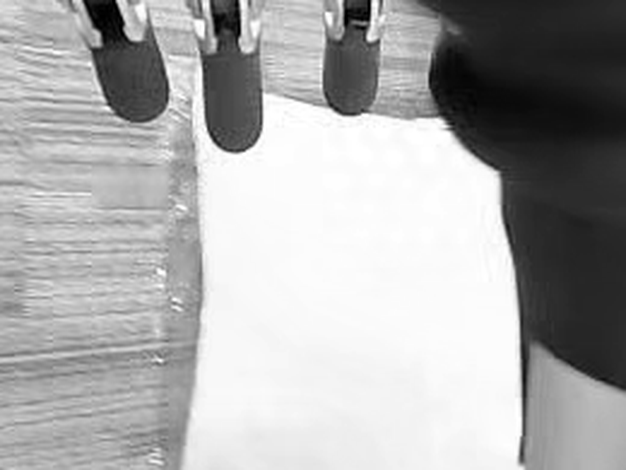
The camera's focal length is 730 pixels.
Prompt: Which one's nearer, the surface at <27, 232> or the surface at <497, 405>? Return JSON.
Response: {"value": "surface at <497, 405>"}

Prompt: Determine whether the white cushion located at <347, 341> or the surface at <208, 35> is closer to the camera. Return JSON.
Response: {"value": "surface at <208, 35>"}

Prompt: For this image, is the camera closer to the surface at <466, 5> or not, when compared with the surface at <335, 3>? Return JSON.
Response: {"value": true}

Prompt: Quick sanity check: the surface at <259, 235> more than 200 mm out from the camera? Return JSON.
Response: {"value": true}

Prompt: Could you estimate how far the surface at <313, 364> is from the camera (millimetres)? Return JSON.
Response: {"value_mm": 491}

